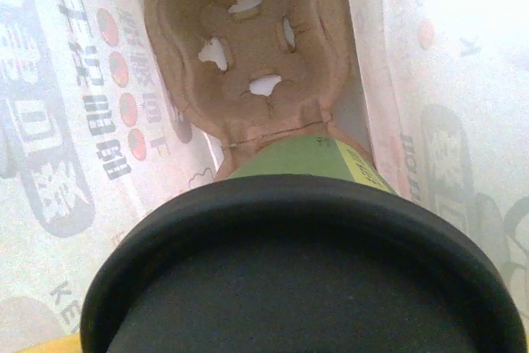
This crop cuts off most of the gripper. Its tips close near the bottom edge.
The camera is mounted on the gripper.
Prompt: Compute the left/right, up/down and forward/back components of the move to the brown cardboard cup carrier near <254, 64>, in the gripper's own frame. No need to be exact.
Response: 18 mm left, 59 mm up and 124 mm forward

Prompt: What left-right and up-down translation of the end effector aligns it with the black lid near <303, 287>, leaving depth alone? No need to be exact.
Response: 1 mm right and 41 mm up

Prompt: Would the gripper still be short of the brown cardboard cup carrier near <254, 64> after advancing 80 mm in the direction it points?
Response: yes

